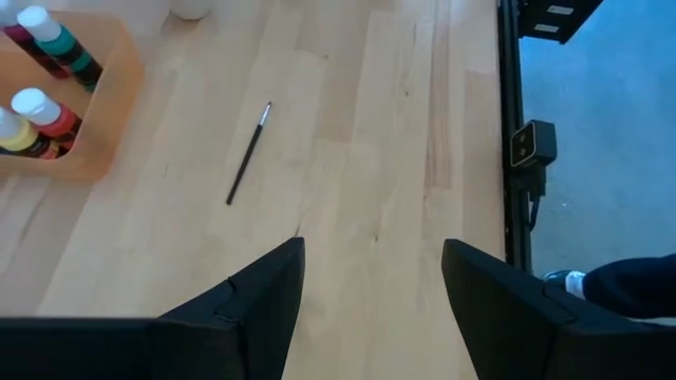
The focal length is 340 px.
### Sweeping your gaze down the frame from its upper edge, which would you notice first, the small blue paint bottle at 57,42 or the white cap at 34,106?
the small blue paint bottle

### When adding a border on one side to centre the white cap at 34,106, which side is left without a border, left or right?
right

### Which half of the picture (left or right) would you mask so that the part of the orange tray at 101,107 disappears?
left

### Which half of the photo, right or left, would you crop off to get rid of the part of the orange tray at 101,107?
left

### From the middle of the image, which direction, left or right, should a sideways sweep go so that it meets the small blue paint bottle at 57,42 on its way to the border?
left

